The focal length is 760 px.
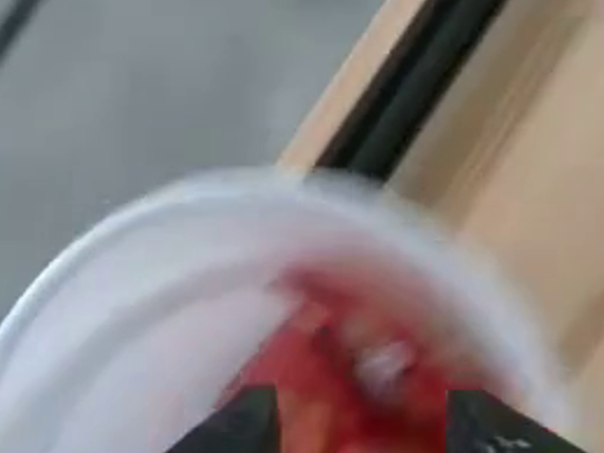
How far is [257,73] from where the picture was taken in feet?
4.539

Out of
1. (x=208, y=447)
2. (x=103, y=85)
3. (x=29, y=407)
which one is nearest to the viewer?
(x=208, y=447)

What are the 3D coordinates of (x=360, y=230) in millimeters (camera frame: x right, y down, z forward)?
(13, 1, 167)

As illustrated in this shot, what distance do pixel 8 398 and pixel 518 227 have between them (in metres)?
0.174

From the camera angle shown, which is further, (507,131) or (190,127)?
(190,127)

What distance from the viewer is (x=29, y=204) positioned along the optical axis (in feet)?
4.918

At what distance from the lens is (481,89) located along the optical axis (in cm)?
28.7

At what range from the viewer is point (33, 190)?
1505 mm

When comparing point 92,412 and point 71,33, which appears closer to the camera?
point 92,412

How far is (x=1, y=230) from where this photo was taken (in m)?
1.507

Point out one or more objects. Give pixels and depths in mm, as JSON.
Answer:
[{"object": "white cup", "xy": [75, 372], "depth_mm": 203}]

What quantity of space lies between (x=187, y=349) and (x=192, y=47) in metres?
1.302

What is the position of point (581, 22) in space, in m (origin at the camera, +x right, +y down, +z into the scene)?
(0.101, -0.073, 0.280)

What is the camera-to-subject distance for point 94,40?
1564mm

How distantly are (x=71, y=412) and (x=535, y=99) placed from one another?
191 mm

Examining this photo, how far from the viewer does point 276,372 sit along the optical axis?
0.212 m

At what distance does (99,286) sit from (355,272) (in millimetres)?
66

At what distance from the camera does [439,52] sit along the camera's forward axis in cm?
28.1
